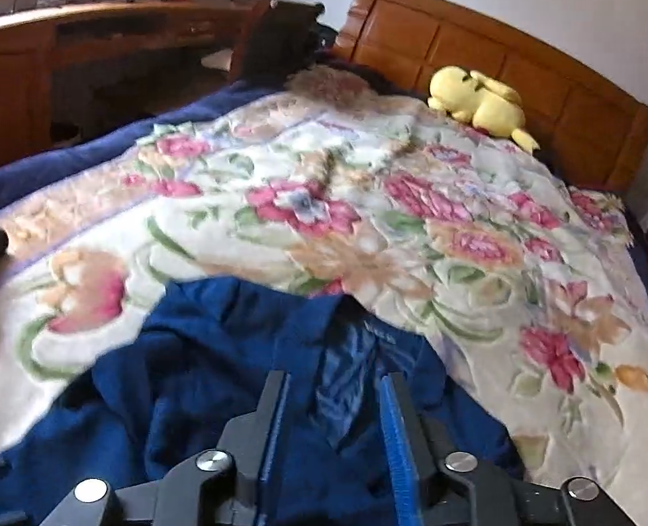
As far as I can tell, the jacket seen at <207, 394> is 36.6 cm from the camera.
As far as I can tell, the point at <76, 222> is 51.4 cm from the camera.
As far as I can tell, the point at <169, 418> is 32.5 cm from the camera.
As far as I can tell, the point at <240, 372> is 39.8 cm from the camera.
As far as I can tell, the point at <137, 309> is 43.3 cm from the camera.
As far as I can tell, the point at <261, 337> is 43.6 cm from the camera.
